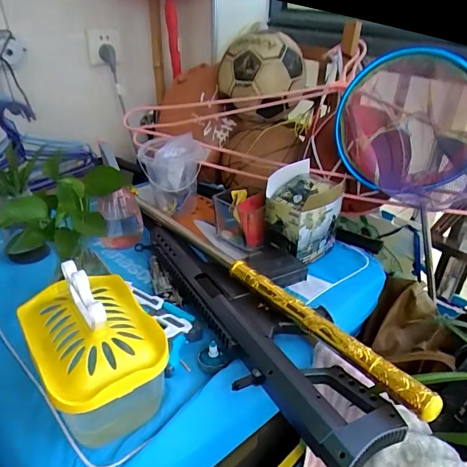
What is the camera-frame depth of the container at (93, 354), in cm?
44.1
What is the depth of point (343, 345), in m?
0.475
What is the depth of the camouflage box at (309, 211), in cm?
71.0
